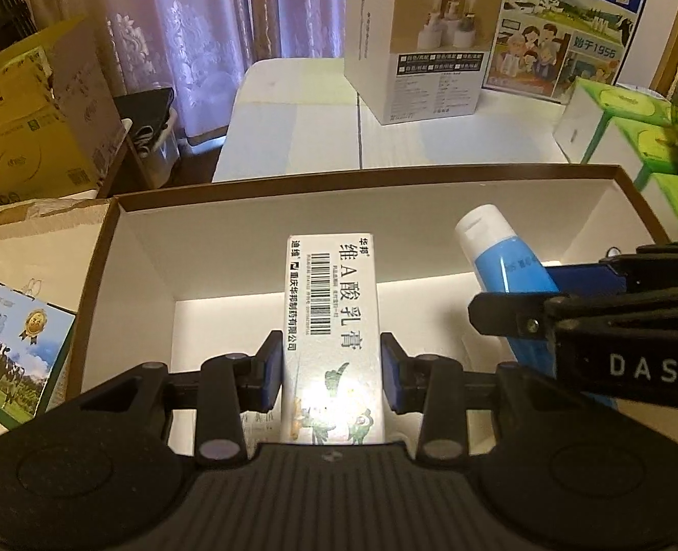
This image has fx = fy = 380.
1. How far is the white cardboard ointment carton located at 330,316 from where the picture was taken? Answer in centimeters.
~14.9 centimeters
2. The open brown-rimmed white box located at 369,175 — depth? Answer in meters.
~0.205 meters
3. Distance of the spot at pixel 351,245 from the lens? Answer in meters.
~0.164 meters
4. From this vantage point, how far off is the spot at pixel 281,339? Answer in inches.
~5.6 inches
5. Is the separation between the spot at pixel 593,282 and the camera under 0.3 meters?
yes
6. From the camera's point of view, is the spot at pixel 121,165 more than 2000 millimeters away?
no
